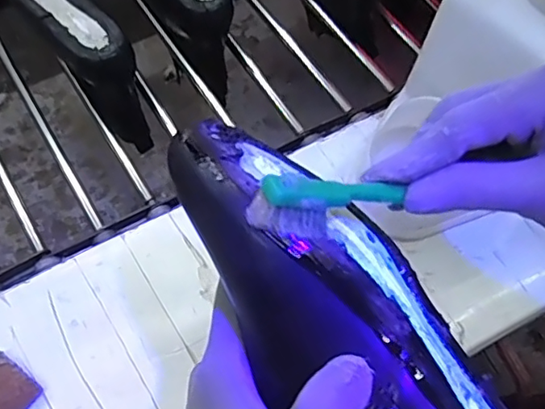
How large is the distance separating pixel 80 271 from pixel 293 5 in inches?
18.52

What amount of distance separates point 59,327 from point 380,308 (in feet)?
1.053

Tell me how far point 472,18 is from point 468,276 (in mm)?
209

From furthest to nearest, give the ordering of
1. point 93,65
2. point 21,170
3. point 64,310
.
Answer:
point 21,170 → point 93,65 → point 64,310

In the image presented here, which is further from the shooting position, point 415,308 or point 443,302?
point 443,302

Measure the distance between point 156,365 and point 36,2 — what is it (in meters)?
0.408

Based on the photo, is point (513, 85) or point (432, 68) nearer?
point (513, 85)

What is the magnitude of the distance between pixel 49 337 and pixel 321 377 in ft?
1.032

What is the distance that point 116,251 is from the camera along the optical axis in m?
0.492

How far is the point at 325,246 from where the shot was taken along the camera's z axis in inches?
9.33

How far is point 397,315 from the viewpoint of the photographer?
0.793 feet

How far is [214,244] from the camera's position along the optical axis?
0.249 m

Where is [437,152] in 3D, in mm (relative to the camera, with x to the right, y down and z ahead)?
(70, -22, 251)

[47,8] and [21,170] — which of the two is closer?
[47,8]

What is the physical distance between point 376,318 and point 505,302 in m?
0.300

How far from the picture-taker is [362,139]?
1.842ft

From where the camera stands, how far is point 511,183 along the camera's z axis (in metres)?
0.247

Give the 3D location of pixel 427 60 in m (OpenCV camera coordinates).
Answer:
(0.128, -0.119, 0.491)

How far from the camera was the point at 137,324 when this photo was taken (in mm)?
463

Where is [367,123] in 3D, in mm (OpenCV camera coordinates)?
(92, -79, 570)

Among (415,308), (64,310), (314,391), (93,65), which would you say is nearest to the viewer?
(314,391)

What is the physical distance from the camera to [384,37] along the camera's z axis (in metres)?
0.696

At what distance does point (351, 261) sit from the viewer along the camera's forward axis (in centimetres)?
24.3
